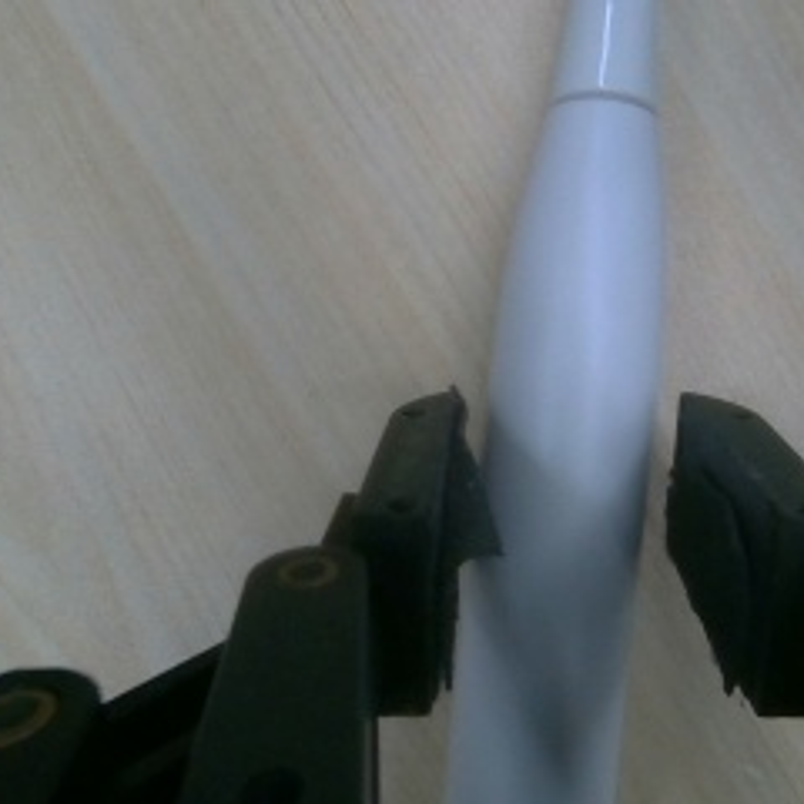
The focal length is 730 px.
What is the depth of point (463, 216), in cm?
12.1
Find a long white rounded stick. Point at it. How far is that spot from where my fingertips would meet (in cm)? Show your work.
Where the fingertips would meet: at (558, 444), depth ≈ 11.2 cm
Long white rounded stick: at (544, 628), depth ≈ 8.9 cm
Forward = object depth - fingertip depth = 8.9 - 11.2 = -2.3 cm
Right of the fingertips ≈ -0.4 cm
Down from the fingertips ≈ 2.1 cm
Distance = √(forward² + right² + down²) = √((-2.3)² + (-0.4)² + 2.1²) = 3.1 cm
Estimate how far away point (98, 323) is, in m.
0.12
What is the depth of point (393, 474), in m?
0.08
